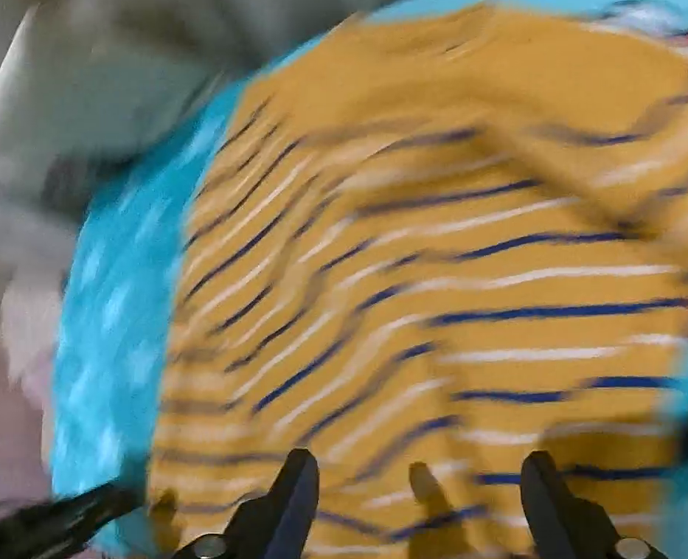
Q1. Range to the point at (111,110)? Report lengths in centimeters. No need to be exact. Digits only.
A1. 44

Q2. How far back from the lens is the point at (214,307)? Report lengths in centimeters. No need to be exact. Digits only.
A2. 34

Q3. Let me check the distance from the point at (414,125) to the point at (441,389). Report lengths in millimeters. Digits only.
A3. 161

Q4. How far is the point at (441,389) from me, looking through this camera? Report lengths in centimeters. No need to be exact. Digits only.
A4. 23

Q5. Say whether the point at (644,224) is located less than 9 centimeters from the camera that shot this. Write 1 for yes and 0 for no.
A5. 0

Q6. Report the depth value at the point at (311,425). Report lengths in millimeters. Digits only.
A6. 264

